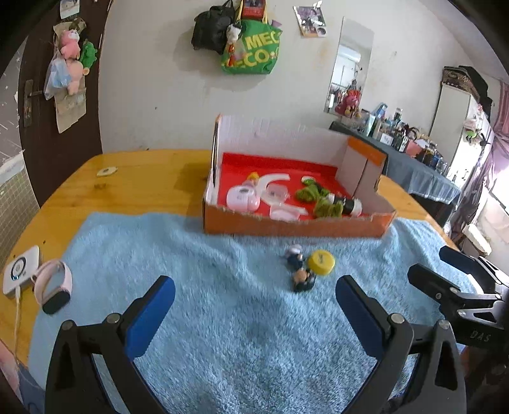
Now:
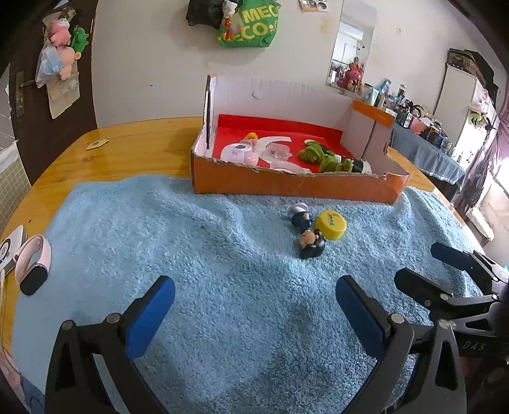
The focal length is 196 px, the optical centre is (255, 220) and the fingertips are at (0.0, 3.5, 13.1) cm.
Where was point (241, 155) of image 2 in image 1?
[245, 200]
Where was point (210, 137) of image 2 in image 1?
[216, 176]
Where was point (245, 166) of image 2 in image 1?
[249, 215]
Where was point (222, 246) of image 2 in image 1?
[230, 281]
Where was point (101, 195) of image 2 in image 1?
[118, 228]
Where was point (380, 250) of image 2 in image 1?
[364, 282]
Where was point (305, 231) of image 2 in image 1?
[298, 269]
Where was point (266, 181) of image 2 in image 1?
[267, 225]
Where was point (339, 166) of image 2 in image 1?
[331, 208]
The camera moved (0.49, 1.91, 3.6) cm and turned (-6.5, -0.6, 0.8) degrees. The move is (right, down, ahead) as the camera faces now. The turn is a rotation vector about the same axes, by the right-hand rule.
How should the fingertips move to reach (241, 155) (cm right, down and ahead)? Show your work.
Match in image 1: (245, 200)
Lens distortion: too large to triangulate
Depth: about 22.1 cm
Right of the camera: about -1.6 cm
Down from the camera: about -7.7 cm
Offset = (right, down, depth) - fingertips = (-1.6, -7.7, 22.1) - (0.0, 3.5, 13.1) = (-1.6, -11.2, 9.0) cm
Between the fingers? no
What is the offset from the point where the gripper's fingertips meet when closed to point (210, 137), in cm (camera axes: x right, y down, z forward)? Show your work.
Match in image 1: (216, 176)
Lens distortion: too large to triangulate
Depth: about 28.5 cm
Right of the camera: about -7.0 cm
Down from the camera: about -13.3 cm
Offset = (right, down, depth) - fingertips = (-7.0, -13.3, 28.5) - (0.0, 3.5, 13.1) = (-7.0, -16.8, 15.4) cm
Between the fingers? no
